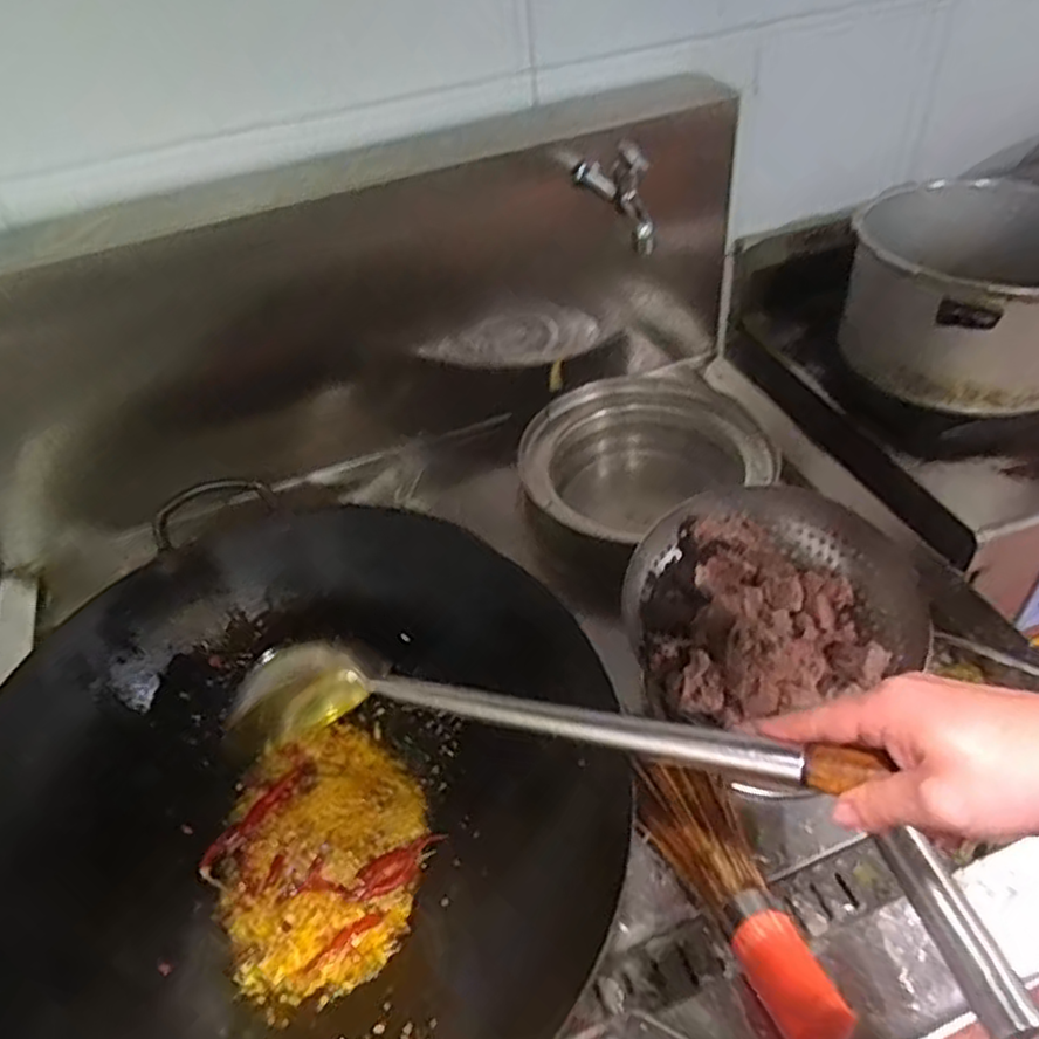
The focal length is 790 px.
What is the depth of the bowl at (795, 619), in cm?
77.7
